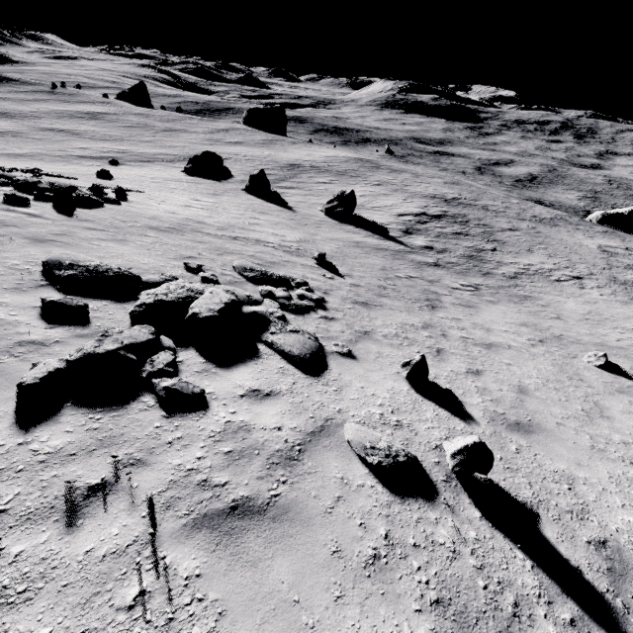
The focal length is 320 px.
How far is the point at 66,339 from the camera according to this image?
5.04 metres

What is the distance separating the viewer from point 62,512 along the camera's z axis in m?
2.92

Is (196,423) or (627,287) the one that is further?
(627,287)

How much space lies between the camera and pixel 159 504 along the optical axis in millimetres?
3189

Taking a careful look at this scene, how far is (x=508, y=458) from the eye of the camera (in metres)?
5.47

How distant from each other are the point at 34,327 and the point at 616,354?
59.3 ft

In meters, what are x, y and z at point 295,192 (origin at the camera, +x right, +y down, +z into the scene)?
(-2.17, -12.67, 32.31)

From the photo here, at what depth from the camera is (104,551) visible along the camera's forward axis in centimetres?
273

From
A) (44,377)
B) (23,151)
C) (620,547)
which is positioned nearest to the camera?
(44,377)

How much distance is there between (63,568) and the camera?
257 cm

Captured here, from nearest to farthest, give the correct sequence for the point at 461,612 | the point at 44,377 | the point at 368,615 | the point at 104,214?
the point at 368,615, the point at 461,612, the point at 44,377, the point at 104,214

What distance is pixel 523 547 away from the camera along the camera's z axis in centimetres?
398

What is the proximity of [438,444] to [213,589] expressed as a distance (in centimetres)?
386

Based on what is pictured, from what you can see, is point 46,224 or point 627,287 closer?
point 46,224

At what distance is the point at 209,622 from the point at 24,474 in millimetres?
2304

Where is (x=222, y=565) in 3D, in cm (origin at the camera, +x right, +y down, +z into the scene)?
(-85, 224, 285)

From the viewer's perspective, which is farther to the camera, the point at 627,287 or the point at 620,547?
the point at 627,287

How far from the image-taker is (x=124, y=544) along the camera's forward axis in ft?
9.23

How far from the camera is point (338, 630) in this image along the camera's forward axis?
269 cm

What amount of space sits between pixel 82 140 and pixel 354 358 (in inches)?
2324

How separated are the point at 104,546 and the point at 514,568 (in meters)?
4.37

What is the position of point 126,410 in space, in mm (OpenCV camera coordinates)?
(-2467, 1224, 4102)

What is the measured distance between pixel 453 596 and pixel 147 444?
12.1 feet
